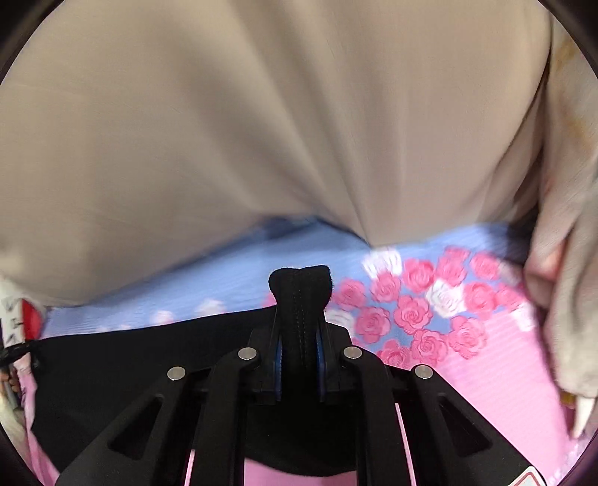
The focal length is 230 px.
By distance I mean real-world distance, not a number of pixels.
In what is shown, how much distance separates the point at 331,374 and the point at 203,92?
164 mm

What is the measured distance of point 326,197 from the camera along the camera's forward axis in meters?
0.194

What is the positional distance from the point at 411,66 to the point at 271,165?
0.124 meters

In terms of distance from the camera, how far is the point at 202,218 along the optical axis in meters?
0.211

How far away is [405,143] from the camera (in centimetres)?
13.4

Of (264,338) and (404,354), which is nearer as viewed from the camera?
(264,338)

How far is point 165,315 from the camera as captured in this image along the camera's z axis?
245mm

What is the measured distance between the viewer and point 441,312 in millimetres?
155

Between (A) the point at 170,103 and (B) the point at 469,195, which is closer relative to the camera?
(A) the point at 170,103

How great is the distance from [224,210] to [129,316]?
234 mm

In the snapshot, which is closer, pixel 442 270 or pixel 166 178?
pixel 166 178

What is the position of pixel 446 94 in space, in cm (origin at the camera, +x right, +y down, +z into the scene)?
(9.4, -10.0, 10.1)

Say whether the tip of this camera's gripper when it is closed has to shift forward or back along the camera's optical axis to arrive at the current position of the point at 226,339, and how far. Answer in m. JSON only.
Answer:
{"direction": "forward", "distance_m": 0.067}

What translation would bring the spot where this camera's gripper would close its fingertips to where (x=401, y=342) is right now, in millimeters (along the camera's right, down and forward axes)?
(76, 33, 25)

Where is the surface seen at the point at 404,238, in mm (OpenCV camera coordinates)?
(101, -12, 209)

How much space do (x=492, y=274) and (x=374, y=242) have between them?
0.122 metres

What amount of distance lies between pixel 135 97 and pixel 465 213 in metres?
0.296

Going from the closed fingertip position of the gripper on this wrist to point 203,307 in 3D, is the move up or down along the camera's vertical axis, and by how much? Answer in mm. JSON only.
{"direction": "down", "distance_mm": 25}

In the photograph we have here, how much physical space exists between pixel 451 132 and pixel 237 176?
0.554ft

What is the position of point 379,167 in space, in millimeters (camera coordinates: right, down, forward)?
(57, -60, 153)

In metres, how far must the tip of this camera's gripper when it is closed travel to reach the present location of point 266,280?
0.107

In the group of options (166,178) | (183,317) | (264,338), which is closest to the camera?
(264,338)

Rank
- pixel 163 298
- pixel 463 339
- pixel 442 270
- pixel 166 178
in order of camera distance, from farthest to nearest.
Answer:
pixel 163 298 → pixel 442 270 → pixel 166 178 → pixel 463 339

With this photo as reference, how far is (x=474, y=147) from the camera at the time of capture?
0.130 meters

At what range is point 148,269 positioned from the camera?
0.271m

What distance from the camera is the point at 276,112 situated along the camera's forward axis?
12.7cm

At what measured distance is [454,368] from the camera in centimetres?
12.5
